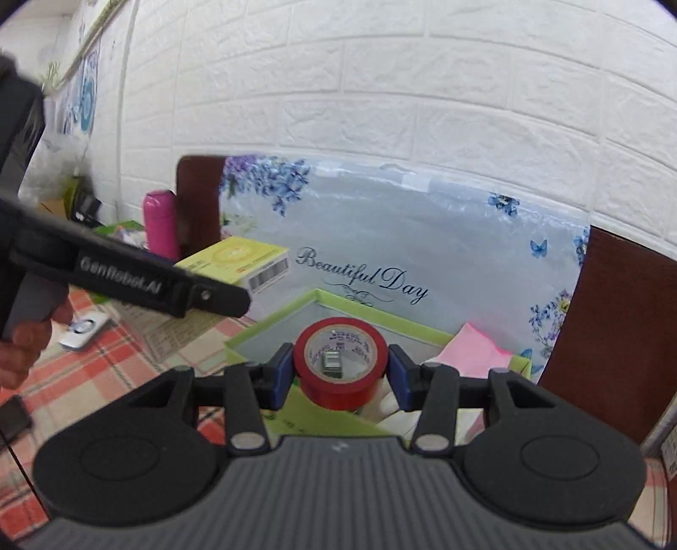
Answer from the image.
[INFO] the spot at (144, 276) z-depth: 3.8 in
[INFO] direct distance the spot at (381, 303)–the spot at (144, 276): 11.6 in
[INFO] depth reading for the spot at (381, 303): 14.3 in
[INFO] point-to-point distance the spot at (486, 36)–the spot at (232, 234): 17.1 in
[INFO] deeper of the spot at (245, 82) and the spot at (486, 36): the spot at (245, 82)
